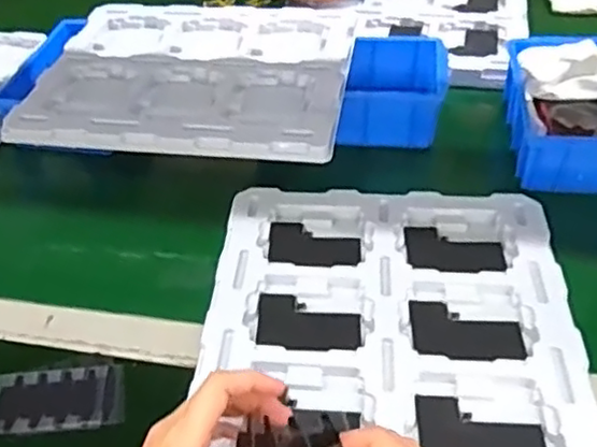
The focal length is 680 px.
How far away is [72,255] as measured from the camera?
0.801 metres

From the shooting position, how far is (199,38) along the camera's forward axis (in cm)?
77.1

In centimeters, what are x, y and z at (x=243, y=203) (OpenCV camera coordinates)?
(-5.1, -1.8, 63.1)

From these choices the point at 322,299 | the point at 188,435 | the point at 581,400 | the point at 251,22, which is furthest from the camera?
the point at 251,22

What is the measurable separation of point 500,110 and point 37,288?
1.897ft

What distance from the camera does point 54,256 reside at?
0.794 metres

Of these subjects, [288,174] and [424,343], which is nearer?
[424,343]

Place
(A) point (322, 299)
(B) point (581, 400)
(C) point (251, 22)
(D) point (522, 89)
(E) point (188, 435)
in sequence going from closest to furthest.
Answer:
(E) point (188, 435) → (B) point (581, 400) → (A) point (322, 299) → (D) point (522, 89) → (C) point (251, 22)

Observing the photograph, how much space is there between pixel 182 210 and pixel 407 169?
10.10 inches

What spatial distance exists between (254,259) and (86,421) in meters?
0.188

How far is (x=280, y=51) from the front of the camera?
74.4 centimetres

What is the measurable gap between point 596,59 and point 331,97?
11.11 inches

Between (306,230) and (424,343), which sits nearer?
(424,343)

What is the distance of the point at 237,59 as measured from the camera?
2.369ft

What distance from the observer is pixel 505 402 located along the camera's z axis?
0.470m

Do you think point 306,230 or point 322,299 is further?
point 306,230

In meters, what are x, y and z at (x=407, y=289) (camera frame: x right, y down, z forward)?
(0.086, 0.053, 0.547)

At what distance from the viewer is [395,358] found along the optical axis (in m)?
0.492

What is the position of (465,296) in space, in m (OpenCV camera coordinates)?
(0.131, 0.058, 0.548)

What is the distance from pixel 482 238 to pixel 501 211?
3.6cm

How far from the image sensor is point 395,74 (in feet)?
2.569

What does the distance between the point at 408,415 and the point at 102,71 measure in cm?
47.4

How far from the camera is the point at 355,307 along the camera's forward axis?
540 millimetres
